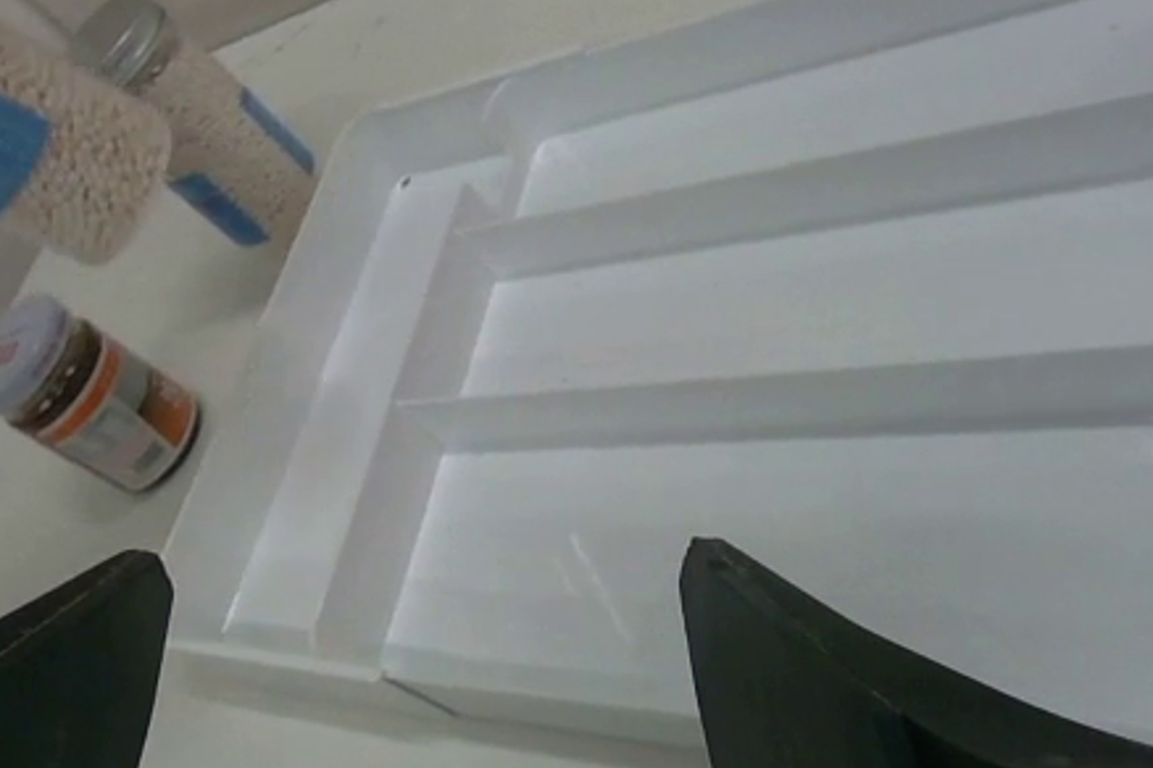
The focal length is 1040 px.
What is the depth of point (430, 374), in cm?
40.0
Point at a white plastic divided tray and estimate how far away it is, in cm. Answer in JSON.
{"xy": [870, 280], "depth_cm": 33.1}
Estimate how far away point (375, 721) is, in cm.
36.3
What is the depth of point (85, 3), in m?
0.817
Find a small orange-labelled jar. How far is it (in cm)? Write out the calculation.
Pixel: (51, 372)
Edges: (56, 448), (115, 343)
Apparent size = sqrt((115 - 56)^2 + (448 - 343)^2) = 120 px
True size: about 5.6 cm
Depth = focal length * true size / apparent size = 1040 * 5.6 / 120 = 48.5 cm
